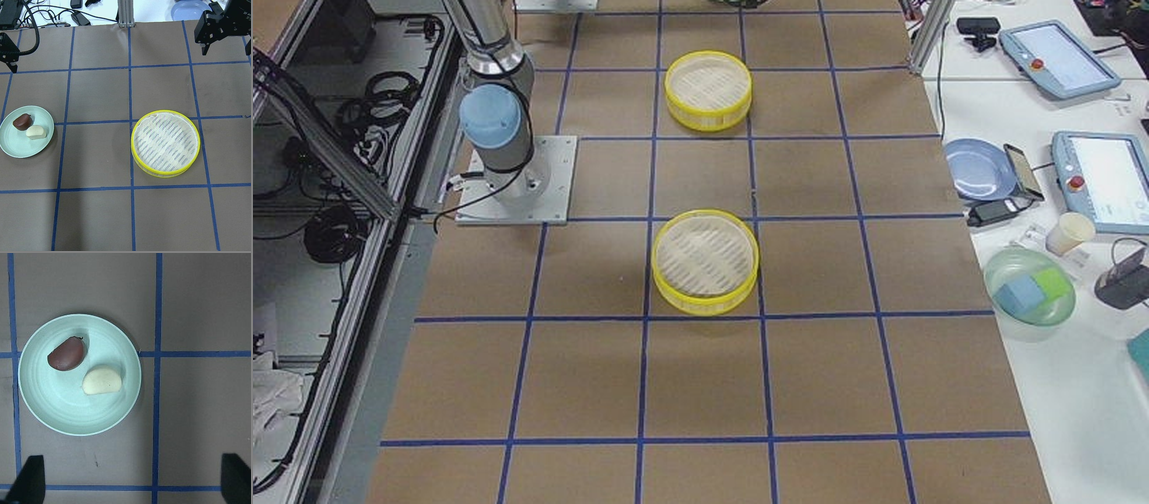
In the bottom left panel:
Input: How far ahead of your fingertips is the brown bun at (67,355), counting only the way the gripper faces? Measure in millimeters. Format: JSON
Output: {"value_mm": 291}
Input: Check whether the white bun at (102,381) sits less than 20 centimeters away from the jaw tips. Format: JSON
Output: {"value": false}
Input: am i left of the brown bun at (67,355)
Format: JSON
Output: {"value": false}
